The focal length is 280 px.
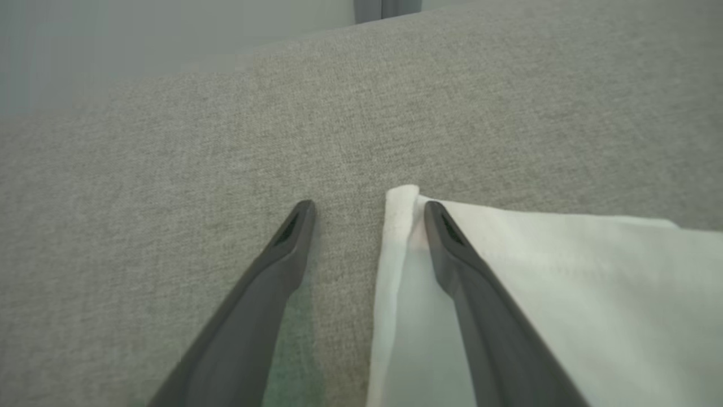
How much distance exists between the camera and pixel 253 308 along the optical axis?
66mm

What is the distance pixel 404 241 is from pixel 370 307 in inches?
0.92

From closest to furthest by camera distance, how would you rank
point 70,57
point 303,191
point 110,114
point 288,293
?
1. point 288,293
2. point 303,191
3. point 110,114
4. point 70,57

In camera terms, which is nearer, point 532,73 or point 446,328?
point 446,328

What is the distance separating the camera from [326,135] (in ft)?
0.361

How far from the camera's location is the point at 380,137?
108mm

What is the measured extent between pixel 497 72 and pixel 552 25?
49 mm

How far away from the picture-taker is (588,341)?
0.248ft

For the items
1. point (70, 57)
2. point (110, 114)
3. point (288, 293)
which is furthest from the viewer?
point (70, 57)

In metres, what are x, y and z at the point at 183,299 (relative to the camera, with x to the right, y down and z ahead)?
(-0.059, 0.035, 0.089)

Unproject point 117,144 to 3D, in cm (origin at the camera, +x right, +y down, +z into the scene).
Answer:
(-10.8, -2.2, 11.8)

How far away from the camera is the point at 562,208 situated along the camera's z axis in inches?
3.63

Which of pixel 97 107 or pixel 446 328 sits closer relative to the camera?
pixel 446 328

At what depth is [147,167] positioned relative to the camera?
0.364ft

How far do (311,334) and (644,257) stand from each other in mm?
109

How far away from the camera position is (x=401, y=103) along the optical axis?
4.50 inches

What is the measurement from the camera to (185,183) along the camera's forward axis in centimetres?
10.6

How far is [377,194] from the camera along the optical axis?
98 mm

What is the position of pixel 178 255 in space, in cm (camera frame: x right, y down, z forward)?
(-6.4, 2.1, 9.5)

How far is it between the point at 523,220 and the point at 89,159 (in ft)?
0.581

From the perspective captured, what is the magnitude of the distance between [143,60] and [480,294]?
56.0 cm

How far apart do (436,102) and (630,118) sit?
0.251 ft

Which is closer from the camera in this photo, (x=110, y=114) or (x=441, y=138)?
(x=441, y=138)
